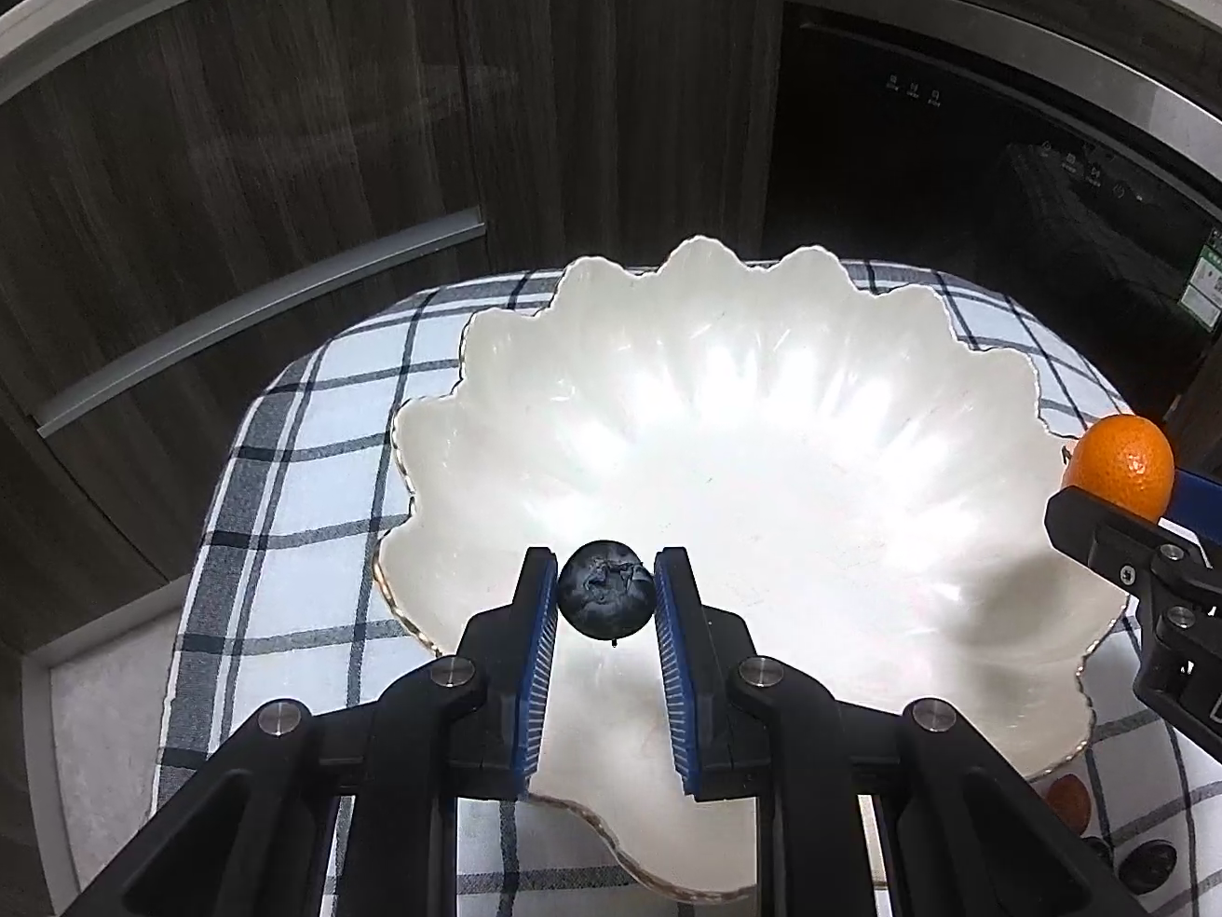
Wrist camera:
Width-wise, the blueberry at pixel x=608, y=591 comes in at 2.1 cm.
The white bowl at pixel x=797, y=437 appears at a camera distance of 27.9 cm.
The blueberry at pixel x=608, y=591 is at a depth of 11.5 cm.
